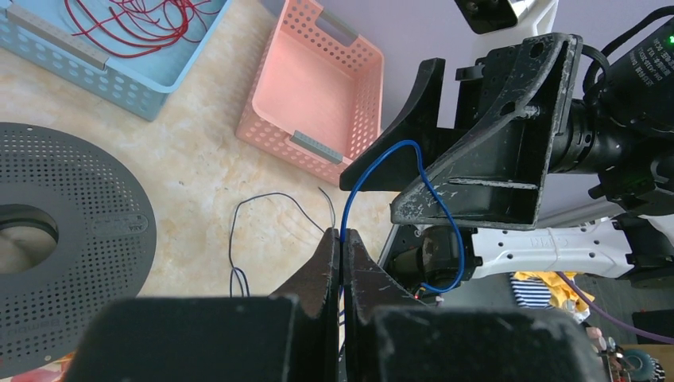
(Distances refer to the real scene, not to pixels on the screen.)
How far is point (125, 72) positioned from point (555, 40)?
37.2 centimetres

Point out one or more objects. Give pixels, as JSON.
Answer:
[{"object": "thin blue cable", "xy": [397, 145]}]

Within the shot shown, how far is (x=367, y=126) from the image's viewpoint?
1.956ft

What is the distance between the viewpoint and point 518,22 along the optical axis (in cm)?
21.2

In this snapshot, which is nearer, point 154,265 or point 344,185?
point 344,185

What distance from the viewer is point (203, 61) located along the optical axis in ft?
1.68

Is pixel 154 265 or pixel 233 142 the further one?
pixel 233 142

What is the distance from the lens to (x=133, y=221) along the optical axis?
0.32 meters

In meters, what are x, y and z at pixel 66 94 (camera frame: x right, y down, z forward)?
(-0.311, -0.109, 0.382)

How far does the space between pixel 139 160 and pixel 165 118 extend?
2.72 inches

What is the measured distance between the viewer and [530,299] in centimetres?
77.0

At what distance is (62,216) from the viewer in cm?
28.5

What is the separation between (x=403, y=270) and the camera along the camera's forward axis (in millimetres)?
546

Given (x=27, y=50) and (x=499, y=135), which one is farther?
(x=27, y=50)

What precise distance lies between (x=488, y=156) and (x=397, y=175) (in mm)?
86

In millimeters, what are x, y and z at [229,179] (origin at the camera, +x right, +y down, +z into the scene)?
(-154, -16, 466)

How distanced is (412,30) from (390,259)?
415 millimetres

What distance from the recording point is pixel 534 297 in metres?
0.78
